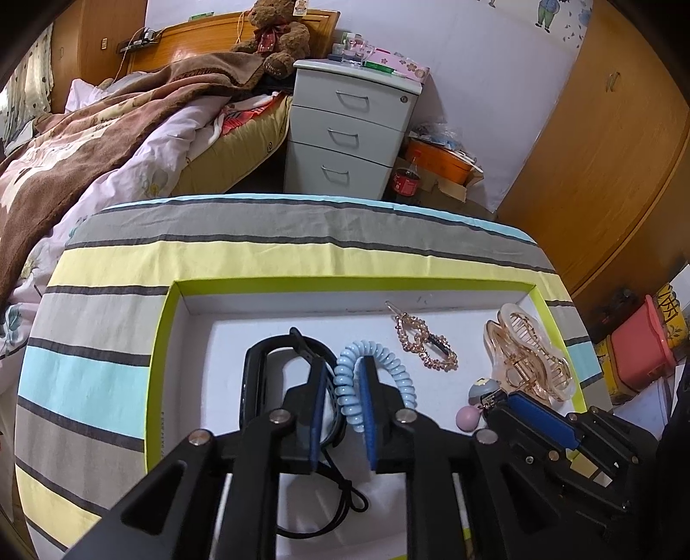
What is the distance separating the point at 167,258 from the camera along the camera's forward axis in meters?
0.169

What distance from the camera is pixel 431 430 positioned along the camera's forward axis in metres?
0.072

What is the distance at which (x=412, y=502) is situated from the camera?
46 millimetres

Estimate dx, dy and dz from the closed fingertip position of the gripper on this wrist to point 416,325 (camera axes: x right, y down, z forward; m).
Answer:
(0.050, -0.015, 0.040)

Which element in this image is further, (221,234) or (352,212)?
(352,212)

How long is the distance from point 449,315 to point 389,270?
0.059m

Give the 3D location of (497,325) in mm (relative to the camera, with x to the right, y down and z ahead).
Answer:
(113, 21, 166)

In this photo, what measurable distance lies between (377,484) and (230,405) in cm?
8.9

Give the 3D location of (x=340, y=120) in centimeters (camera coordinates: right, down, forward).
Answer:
(-0.2, -56.6, 71.7)

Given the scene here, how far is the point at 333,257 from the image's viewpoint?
0.200m

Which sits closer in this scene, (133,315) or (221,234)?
(133,315)

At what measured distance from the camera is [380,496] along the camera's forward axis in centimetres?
10.9

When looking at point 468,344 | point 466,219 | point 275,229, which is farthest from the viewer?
point 466,219

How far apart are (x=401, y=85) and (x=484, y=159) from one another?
704 mm

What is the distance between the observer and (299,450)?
6.7 centimetres

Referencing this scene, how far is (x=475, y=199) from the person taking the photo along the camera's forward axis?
1.227m

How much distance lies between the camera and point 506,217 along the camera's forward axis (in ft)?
3.553

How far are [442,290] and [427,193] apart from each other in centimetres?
98.2

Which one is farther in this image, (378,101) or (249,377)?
(378,101)

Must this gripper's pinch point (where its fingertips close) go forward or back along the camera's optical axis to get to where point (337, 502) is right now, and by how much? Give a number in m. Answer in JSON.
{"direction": "back", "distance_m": 0.027}

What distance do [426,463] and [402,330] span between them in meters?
0.112

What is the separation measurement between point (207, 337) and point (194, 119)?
60.2cm

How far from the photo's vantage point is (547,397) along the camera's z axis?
5.24 inches

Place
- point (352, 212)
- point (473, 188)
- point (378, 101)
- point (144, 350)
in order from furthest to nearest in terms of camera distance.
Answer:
point (473, 188) > point (378, 101) > point (352, 212) > point (144, 350)

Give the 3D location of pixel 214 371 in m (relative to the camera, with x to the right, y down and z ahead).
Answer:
(-0.070, 0.042, 0.131)

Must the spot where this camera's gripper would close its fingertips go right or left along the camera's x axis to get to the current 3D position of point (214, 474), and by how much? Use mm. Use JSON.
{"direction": "left", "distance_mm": 37}

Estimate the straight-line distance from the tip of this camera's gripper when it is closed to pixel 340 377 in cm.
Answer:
1.2
